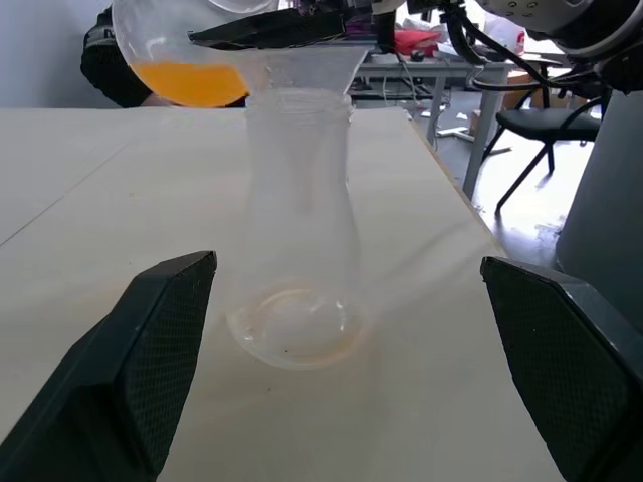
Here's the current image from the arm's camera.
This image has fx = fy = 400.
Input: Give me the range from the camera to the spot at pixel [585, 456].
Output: About 6.4 cm.
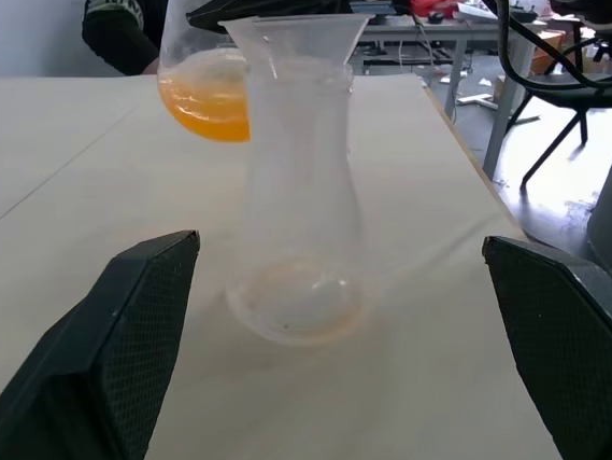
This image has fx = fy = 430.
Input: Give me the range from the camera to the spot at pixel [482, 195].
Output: About 38.5 cm.
